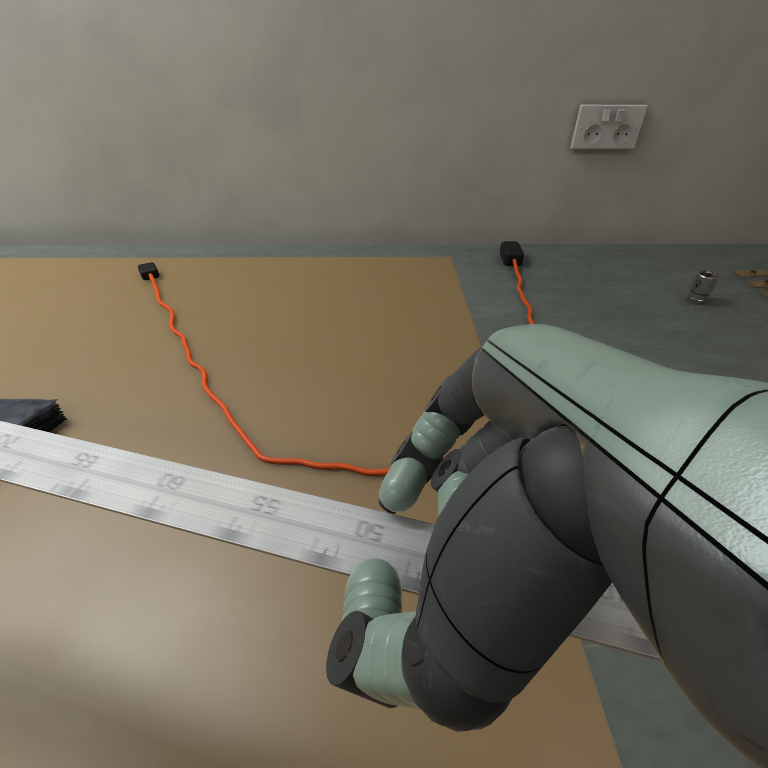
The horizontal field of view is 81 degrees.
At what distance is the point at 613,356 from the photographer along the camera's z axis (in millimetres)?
99

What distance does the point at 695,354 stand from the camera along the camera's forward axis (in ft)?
2.36

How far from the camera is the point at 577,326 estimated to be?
0.79m

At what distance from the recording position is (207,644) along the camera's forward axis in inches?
14.72

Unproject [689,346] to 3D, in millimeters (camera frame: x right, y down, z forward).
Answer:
(505, -62, 737)

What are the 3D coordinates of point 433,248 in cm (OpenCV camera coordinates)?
(11.9, -32.5, 106.8)

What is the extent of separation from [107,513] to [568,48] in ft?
3.75

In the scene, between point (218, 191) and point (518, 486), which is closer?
point (518, 486)

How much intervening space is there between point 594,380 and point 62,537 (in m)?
0.54

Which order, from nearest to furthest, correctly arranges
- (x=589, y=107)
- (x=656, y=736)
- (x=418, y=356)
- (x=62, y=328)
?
(x=656, y=736) → (x=418, y=356) → (x=62, y=328) → (x=589, y=107)

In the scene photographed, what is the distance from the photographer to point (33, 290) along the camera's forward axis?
2.901 feet

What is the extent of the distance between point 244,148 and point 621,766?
45.82 inches

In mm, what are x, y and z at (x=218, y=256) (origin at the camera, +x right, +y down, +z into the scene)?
(-381, -293, 1025)

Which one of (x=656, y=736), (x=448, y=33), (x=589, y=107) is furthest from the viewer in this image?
(x=589, y=107)

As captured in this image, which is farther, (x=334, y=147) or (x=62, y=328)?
(x=334, y=147)

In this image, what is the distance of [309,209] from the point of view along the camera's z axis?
109.1 centimetres

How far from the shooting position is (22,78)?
3.016 feet

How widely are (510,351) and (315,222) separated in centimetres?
107.9

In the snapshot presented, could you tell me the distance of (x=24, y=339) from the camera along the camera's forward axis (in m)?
0.74

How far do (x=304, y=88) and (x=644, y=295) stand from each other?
2.684 feet

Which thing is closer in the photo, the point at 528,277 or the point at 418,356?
the point at 418,356

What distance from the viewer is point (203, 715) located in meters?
0.34

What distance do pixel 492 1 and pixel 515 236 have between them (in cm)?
47.5
